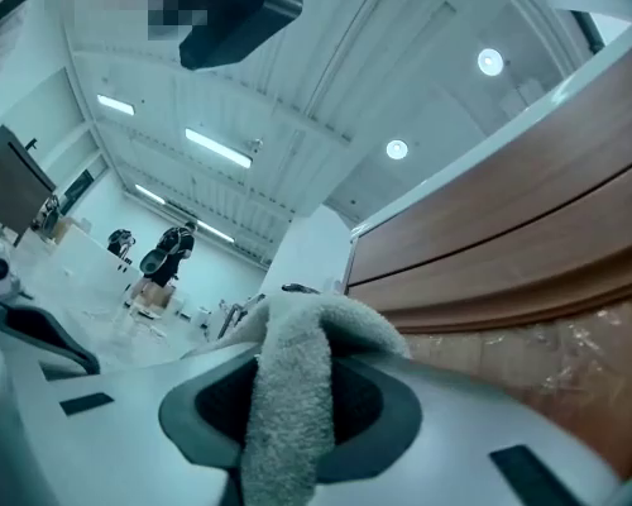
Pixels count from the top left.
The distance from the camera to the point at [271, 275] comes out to 3.0 metres.
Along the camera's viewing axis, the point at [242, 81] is 1.8 metres out.
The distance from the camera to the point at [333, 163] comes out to 2.4 metres.
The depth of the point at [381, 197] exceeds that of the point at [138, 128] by 3.8 metres.
